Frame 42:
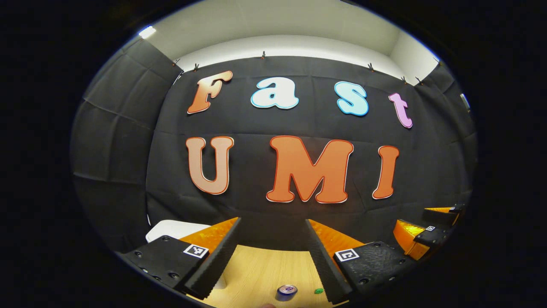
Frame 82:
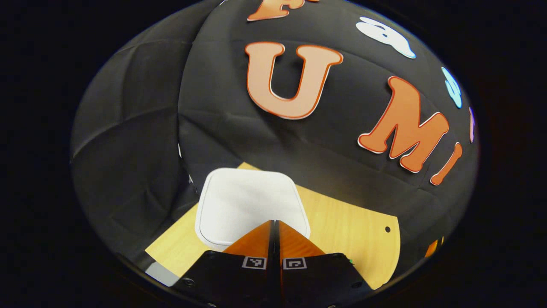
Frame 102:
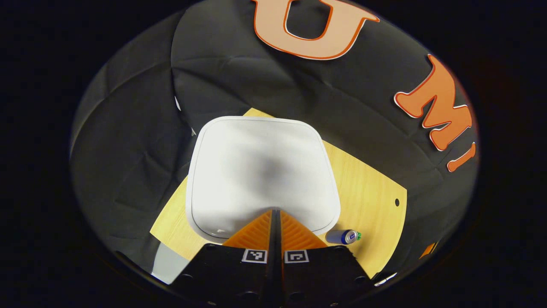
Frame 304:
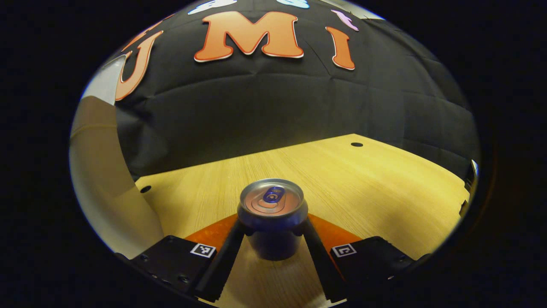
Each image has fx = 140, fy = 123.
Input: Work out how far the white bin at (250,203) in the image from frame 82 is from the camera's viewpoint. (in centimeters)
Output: 25.6 cm
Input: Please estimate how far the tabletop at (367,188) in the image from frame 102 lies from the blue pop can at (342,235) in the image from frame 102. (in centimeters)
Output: 35.8 cm
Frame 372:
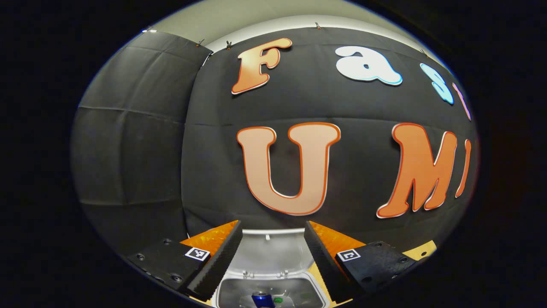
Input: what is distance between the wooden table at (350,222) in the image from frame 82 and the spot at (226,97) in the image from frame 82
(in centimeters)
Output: 91.3 cm
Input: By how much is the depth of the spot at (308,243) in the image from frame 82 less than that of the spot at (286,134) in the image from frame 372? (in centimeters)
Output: 32.5 cm
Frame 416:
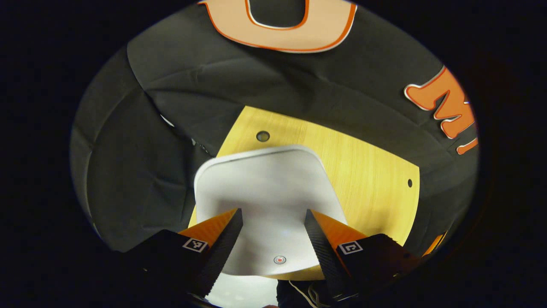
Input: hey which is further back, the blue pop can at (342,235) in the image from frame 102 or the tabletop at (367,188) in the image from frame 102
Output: the tabletop
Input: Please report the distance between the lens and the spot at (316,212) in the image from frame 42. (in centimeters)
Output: 55.0 cm
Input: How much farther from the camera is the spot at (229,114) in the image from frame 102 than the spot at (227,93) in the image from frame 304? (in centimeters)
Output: 29.9 cm
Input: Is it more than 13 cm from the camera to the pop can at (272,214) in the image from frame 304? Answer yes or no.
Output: no
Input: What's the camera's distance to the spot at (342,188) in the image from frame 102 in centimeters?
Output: 54.0 cm
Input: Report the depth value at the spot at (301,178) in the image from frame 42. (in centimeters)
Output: 56.4 cm
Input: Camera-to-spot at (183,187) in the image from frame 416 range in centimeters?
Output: 71.0 cm
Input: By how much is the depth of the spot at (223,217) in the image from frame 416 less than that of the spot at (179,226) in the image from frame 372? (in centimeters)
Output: 36.8 cm
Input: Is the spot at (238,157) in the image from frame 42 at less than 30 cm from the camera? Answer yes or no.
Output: no
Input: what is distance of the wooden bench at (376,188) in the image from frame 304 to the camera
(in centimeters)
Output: 25.9 cm
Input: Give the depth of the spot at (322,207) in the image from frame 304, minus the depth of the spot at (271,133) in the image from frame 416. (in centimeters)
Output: -32.9 cm
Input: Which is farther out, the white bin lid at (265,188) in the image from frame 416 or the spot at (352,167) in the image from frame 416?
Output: the spot at (352,167) in the image from frame 416
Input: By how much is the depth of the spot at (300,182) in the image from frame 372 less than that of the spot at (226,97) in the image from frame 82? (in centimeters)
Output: 9.3 cm
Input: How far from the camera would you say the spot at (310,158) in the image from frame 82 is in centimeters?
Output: 55.3 cm
